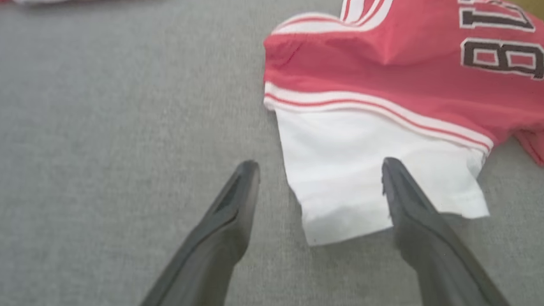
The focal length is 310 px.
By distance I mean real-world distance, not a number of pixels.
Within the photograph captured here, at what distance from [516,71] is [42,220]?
289 millimetres

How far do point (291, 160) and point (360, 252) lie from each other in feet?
0.205

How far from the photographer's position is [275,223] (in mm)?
163

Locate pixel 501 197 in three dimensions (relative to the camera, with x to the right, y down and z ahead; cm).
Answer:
(15.0, 3.0, 18.4)

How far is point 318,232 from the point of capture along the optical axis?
0.151 m

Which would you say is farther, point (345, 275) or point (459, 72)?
point (459, 72)

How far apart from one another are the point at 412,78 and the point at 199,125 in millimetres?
146

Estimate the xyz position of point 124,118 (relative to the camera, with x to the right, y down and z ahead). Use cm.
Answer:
(-8.2, -2.0, 18.9)

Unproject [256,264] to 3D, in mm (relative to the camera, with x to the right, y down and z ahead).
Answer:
(-7, 53, 151)

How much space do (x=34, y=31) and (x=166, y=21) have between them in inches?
3.35

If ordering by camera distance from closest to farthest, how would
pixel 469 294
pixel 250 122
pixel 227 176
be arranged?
pixel 469 294, pixel 227 176, pixel 250 122

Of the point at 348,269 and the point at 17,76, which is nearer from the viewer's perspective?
the point at 348,269

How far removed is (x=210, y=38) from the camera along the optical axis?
0.794 ft

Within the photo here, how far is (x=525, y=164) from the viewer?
202 mm

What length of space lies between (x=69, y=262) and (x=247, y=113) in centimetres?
11.5

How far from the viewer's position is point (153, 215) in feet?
0.522

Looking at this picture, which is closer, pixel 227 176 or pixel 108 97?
pixel 227 176

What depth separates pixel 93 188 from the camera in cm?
16.4

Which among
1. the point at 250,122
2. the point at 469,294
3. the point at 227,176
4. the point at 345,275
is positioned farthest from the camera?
the point at 250,122

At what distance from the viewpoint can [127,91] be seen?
20.1 cm

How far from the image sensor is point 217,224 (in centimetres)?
8.2

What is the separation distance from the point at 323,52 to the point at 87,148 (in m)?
0.150

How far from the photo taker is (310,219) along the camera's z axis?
154mm
